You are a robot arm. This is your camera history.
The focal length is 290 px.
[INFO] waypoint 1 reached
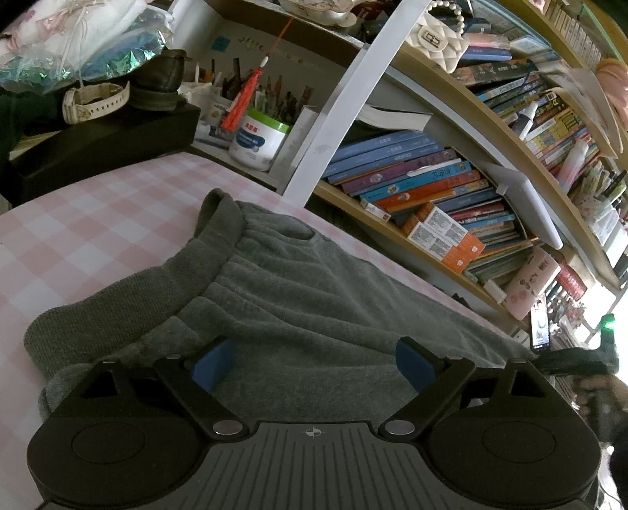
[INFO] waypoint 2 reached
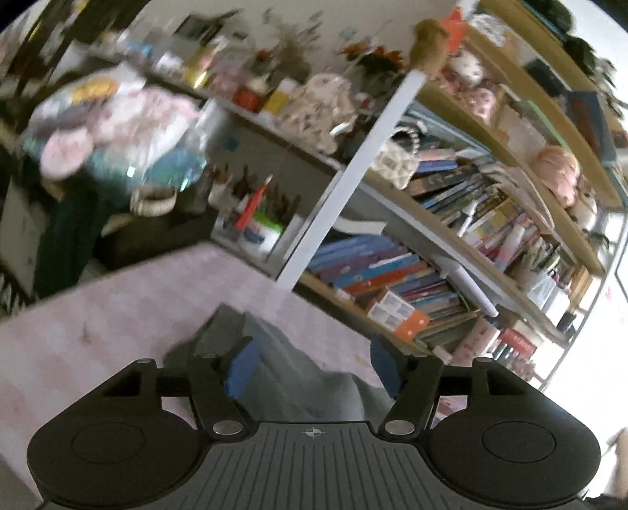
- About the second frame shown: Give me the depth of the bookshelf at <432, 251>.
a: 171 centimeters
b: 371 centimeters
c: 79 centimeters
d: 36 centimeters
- c
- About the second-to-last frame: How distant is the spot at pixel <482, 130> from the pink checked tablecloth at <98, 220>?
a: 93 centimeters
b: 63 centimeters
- b
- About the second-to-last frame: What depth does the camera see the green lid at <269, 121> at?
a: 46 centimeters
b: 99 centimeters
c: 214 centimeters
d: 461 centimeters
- a
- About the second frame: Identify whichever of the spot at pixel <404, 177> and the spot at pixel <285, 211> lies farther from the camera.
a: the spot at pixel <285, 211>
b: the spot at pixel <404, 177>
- a
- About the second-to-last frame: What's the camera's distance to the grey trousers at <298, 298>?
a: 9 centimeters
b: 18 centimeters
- b
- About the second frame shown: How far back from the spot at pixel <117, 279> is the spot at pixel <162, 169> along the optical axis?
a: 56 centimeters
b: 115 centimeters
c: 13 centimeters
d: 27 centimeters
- c
